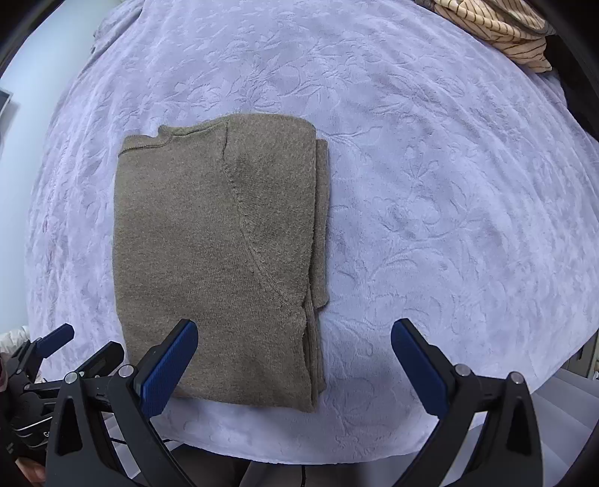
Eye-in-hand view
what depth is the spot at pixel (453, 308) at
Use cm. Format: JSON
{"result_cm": 17.4}
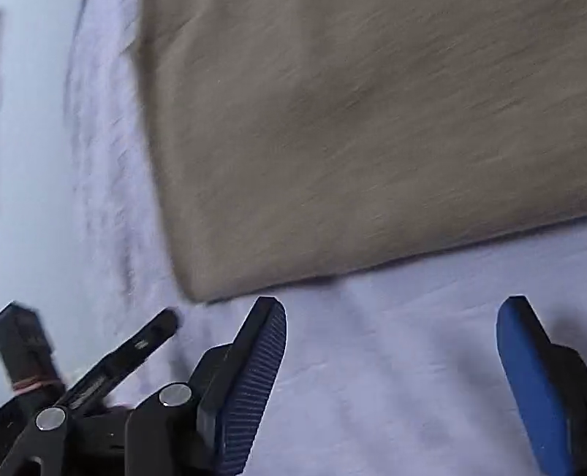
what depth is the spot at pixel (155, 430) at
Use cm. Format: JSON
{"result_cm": 7.9}
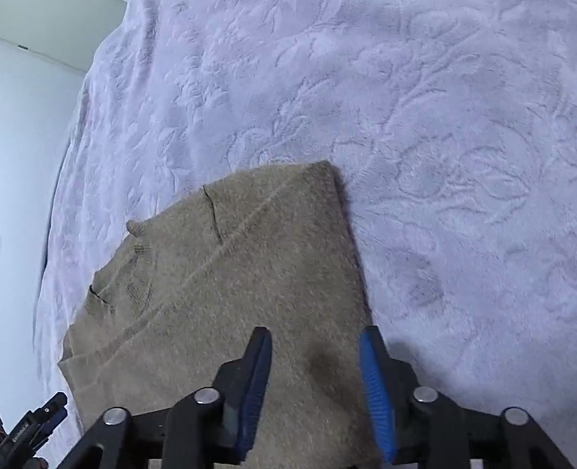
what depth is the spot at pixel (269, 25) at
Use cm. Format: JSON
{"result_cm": 23.5}
